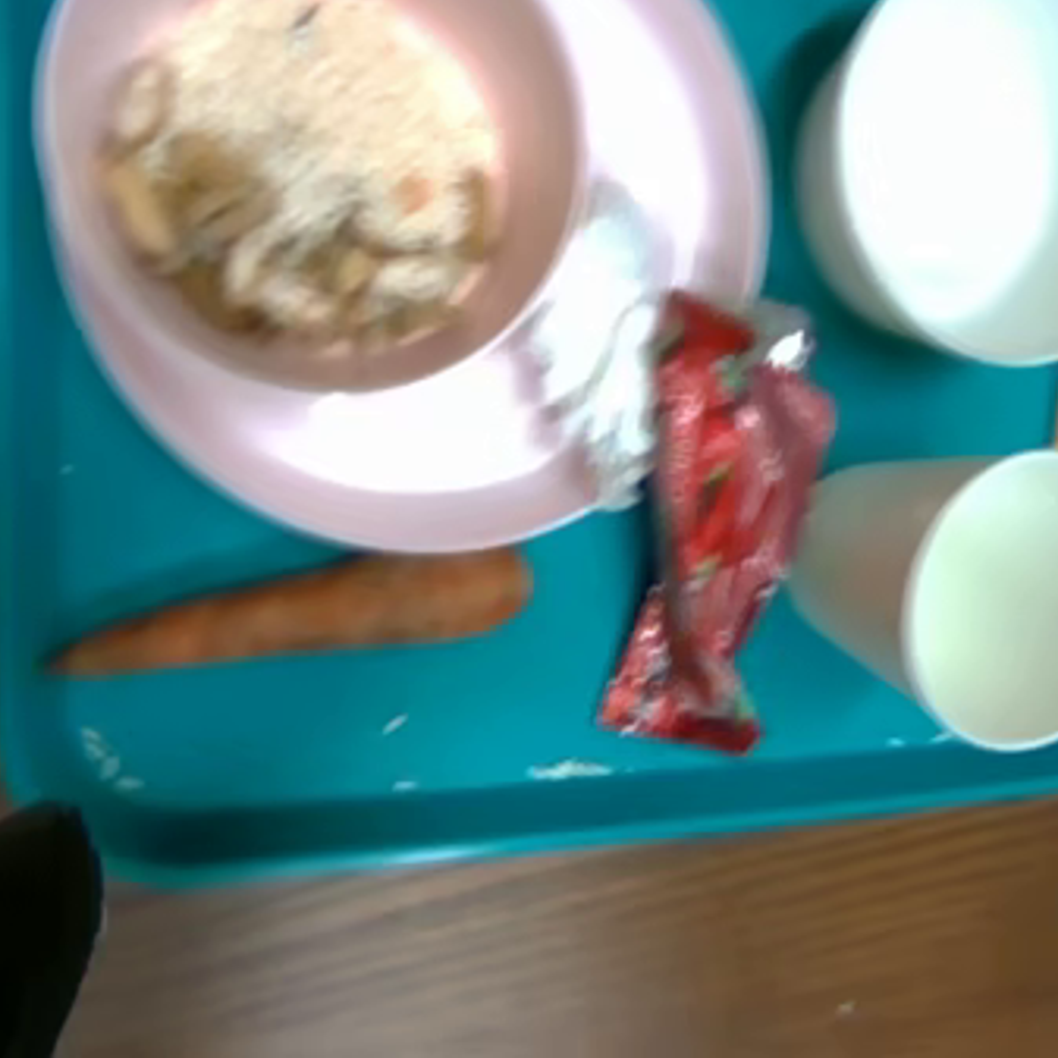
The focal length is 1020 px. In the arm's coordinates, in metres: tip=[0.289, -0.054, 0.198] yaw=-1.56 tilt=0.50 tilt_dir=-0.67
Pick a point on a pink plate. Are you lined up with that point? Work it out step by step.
Pink plate: at (428, 466)
Spot straight below the gripper: (356, 573)
Offset right in the image ≈ 0.021 m
Offset up in the image ≈ 0.027 m
Image right, in the arm's axes = (cos(yaw), sin(yaw)) = (cos(-1.56), sin(-1.56)) = (0.011, -1.000)
Image up, in the arm's axes = (-sin(yaw), cos(yaw)) = (1.000, 0.011)
Move = offset right × image right + offset up × image up = 0.021 × (0.011, -1.000) + 0.027 × (1.000, 0.011) = (0.027, -0.021) m
Target = tip + move = (0.289, -0.054) + (0.027, -0.021) = (0.316, -0.075) m
Length of the move = √(0.027² + (-0.021)²) = 0.034 m
Lined up (within 0.02 m)? 0.034 ≥ 0.02, so no
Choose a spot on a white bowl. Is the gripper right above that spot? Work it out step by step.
White bowl: at (993, 133)
Spot straight below the gripper: (356, 573)
Offset right in the image ≈ 0.207 m
Offset up in the image ≈ 0.136 m
Image right, in the arm's axes = (cos(yaw), sin(yaw)) = (cos(-1.56), sin(-1.56)) = (0.011, -1.000)
Image up, in the arm's axes = (-sin(yaw), cos(yaw)) = (1.000, 0.011)
Move = offset right × image right + offset up × image up = 0.207 × (0.011, -1.000) + 0.136 × (1.000, 0.011) = (0.138, -0.206) m
Target = tip + move = (0.289, -0.054) + (0.138, -0.206) = (0.427, -0.260) m
Length of the move = √(0.138² + (-0.206)²) = 0.248 m
Lined up (within 0.02 m)? 0.248 ≥ 0.02, so no
